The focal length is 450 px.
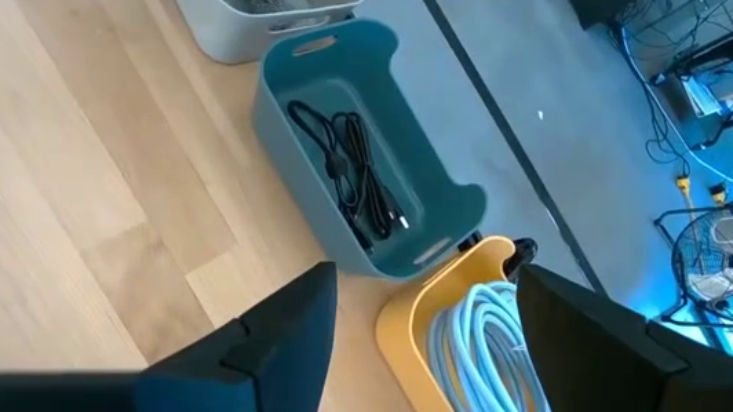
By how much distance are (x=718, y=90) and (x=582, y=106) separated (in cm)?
117.7

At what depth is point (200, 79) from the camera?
1.246ft

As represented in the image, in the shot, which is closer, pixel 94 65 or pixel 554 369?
pixel 554 369

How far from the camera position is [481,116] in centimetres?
182.4

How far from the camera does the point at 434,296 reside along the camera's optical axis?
0.427 meters

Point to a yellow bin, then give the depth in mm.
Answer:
(433, 324), 348 mm

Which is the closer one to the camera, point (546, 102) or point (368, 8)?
point (368, 8)

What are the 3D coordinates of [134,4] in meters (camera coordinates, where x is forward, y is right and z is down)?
(0.370, -0.187, -0.163)

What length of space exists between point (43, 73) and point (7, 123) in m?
0.044

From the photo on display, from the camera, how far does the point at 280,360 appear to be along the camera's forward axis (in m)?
0.067

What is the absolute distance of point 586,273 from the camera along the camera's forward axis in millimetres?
1884

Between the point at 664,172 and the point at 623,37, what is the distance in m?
0.825

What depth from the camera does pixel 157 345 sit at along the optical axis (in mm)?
313

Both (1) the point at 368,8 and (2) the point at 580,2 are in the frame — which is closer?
(1) the point at 368,8

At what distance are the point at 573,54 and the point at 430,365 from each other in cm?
242.1

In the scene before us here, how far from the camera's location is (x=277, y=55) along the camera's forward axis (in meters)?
0.345

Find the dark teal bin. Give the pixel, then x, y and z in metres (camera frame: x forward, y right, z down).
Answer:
[352,155], at (0.417, -0.013, -0.047)

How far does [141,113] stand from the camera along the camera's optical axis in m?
0.350

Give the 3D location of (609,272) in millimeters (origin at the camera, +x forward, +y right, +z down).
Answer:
(1969, 1106, 300)
